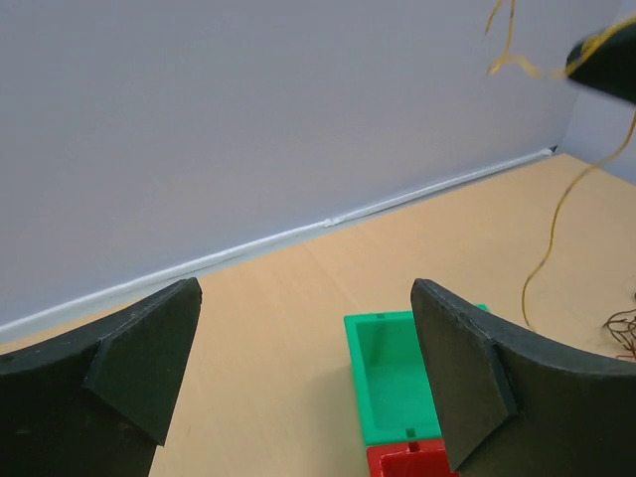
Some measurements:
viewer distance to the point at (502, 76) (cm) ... 62
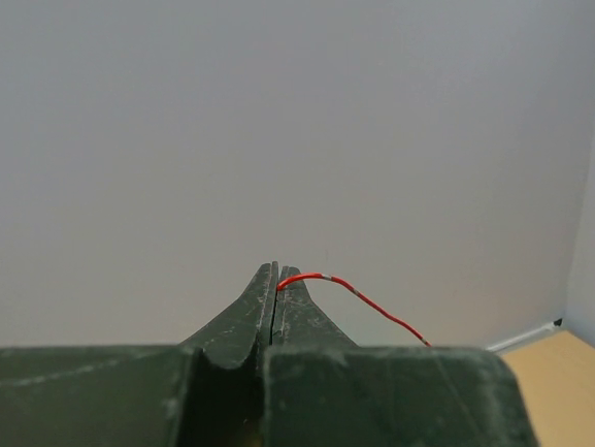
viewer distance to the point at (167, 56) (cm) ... 47
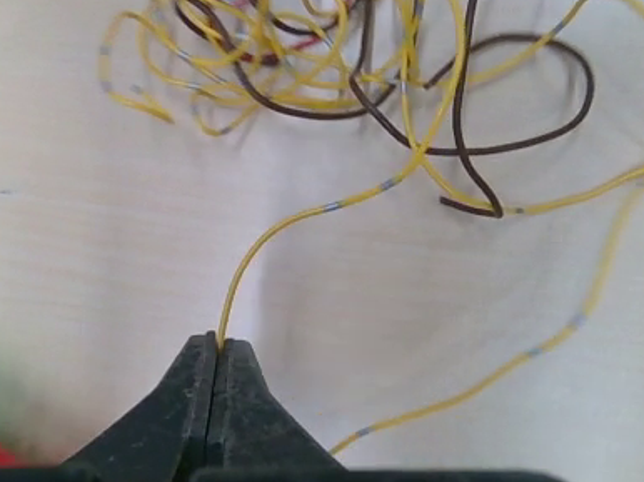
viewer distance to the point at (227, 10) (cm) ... 19
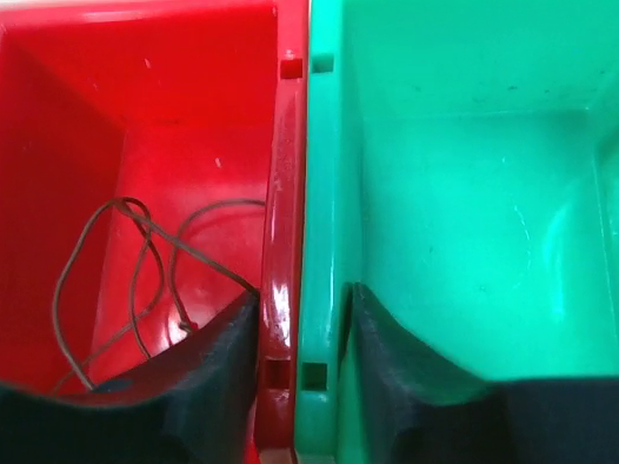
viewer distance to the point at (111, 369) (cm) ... 21
